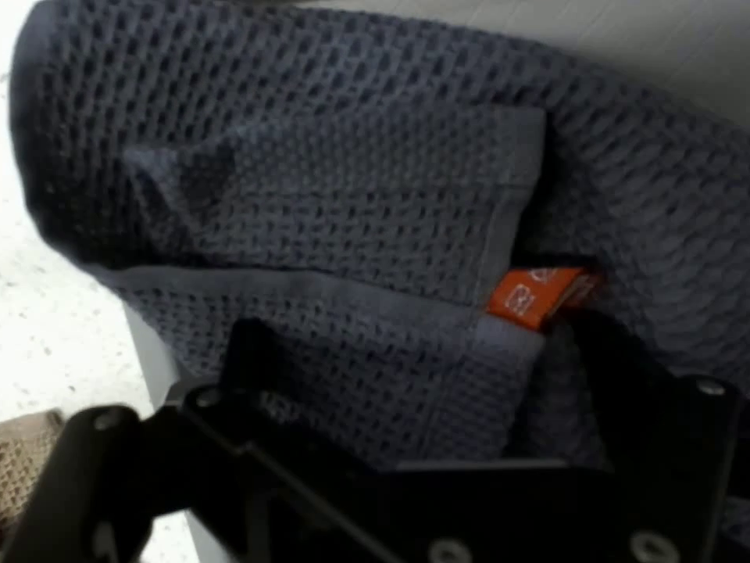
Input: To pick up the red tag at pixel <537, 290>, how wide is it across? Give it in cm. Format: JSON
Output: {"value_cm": 1.3}
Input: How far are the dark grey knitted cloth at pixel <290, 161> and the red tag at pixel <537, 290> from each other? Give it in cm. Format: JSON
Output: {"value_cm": 6.4}
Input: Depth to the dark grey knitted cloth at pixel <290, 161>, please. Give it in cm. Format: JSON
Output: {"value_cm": 13.0}
